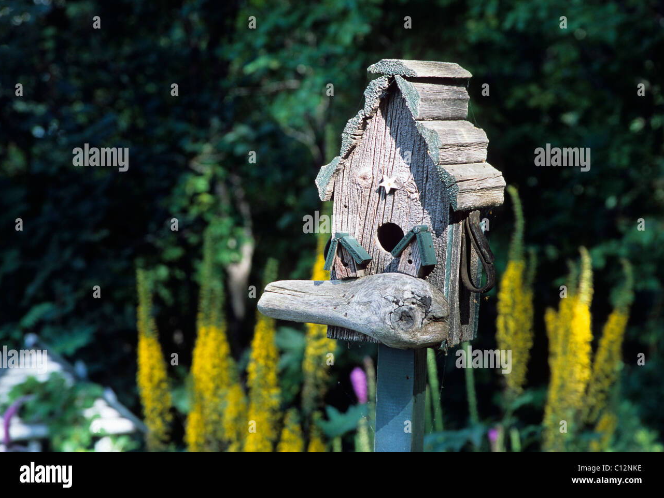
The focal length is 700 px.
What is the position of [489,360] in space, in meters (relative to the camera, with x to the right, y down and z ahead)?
(0.95, 0.67, 4.24)

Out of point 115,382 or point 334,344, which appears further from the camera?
point 115,382

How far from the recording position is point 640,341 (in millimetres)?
5614

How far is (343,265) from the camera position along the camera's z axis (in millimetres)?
2223

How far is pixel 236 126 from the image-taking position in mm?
5522

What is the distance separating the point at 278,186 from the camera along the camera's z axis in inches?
240

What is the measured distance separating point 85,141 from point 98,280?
1019 mm

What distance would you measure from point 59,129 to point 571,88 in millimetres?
3883

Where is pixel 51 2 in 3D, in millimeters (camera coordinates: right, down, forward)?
(-2201, -1937, 5512)

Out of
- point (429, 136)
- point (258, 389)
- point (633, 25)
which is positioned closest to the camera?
point (429, 136)

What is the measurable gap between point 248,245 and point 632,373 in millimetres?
3207

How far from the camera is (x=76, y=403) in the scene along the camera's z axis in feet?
14.2

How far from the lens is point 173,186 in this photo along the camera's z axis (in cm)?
542

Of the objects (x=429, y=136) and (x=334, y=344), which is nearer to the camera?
(x=429, y=136)

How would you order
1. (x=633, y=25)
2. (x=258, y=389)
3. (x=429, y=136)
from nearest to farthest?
(x=429, y=136)
(x=258, y=389)
(x=633, y=25)

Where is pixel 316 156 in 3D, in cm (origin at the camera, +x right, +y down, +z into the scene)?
(-12, -76, 575)

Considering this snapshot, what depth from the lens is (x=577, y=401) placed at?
3293 mm

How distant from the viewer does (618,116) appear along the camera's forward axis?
17.4 feet

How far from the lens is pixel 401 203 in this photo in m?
2.17

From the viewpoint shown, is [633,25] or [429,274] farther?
[633,25]

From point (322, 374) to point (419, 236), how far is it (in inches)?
56.3

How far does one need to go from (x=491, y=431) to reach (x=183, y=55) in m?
3.73

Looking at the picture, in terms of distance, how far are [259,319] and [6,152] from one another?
3539 mm
